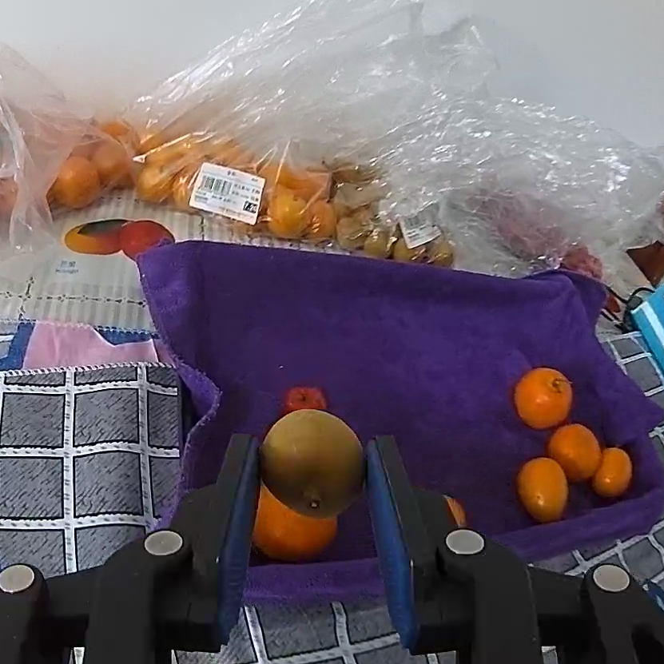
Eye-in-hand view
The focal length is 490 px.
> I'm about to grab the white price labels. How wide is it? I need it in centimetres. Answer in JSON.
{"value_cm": 4}
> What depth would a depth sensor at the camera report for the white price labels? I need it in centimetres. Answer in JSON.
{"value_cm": 37}
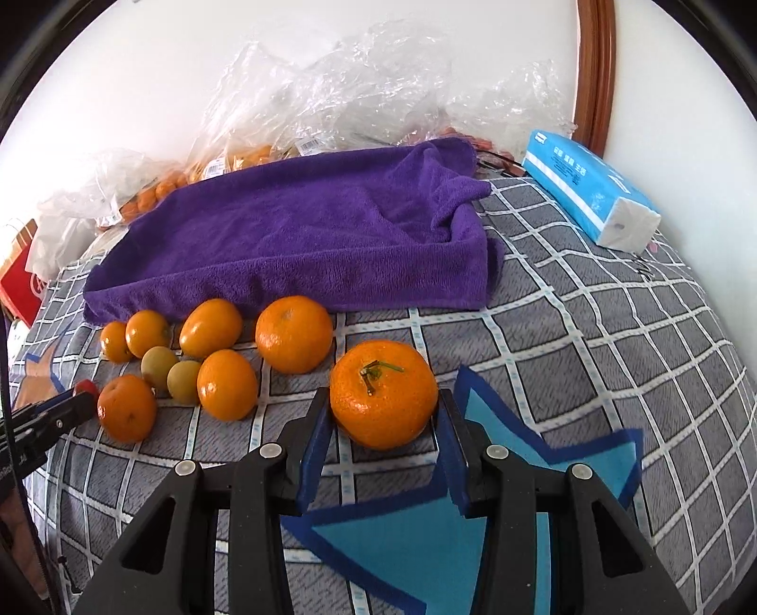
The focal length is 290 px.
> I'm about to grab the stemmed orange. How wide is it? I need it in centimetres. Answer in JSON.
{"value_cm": 4}
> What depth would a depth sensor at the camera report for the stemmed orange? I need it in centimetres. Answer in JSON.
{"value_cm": 9}
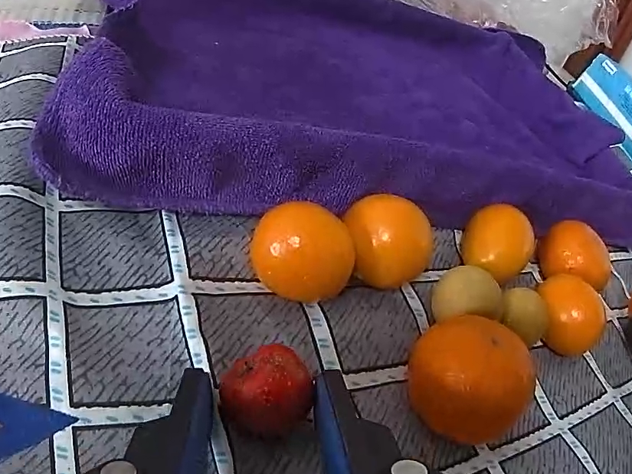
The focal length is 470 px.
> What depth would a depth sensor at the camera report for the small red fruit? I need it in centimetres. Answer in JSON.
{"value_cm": 11}
